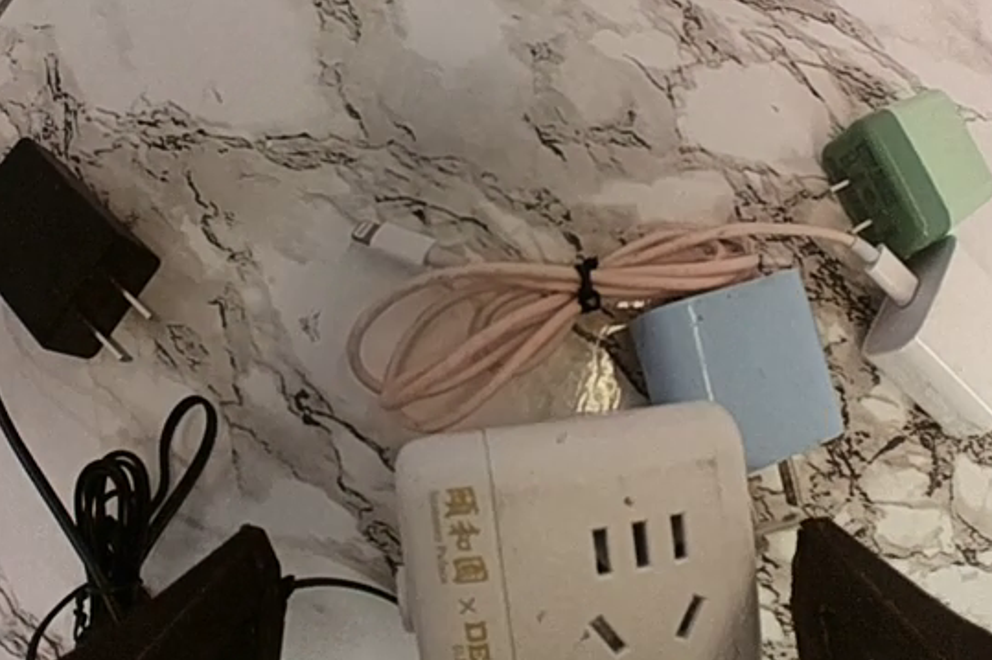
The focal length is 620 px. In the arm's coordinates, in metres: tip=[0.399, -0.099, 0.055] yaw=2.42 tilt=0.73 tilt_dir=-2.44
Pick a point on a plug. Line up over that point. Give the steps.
Plug: at (67, 267)
Going straight down, the gripper lands at: (536, 567)
Error right in the picture ≈ -0.108 m
Error up in the picture ≈ 0.055 m
Picture right, in the arm's axes = (cos(yaw), sin(yaw)) = (cos(2.42), sin(2.42)) = (-0.751, 0.661)
Picture up, in the arm's axes = (-sin(yaw), cos(yaw)) = (-0.661, -0.751)
Move = error right * picture right + error up * picture up = -0.108 * (-0.751, 0.661) + 0.055 * (-0.661, -0.751) = (0.045, -0.113) m
Target = tip + move = (0.399, -0.099) + (0.045, -0.113) = (0.444, -0.212) m
Length of the move = sqrt(0.045^2 + (-0.113)^2) = 0.122 m
Lined up already (within 0.02 m)? 0.122 >= 0.02, so no
